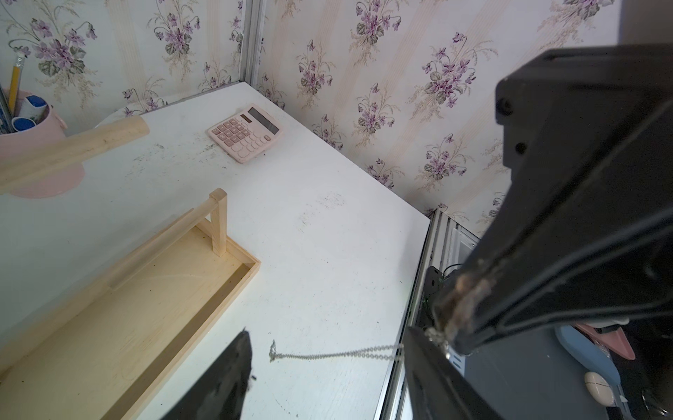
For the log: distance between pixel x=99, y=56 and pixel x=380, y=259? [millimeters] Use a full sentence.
Measured in 3D, the distance from pixel x=99, y=56 to pixel x=380, y=259 is 670 mm.

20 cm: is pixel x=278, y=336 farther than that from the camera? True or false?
True.

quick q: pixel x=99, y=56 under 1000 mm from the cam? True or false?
True.

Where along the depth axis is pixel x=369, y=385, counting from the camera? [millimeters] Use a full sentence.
The distance between the lens and pixel x=369, y=385 is 389 mm.

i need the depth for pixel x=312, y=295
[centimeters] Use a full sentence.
Pixel x=312, y=295 has a depth from the camera of 43.8 cm.

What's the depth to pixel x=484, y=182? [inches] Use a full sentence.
The distance from the camera to pixel x=484, y=182 is 25.1 in.

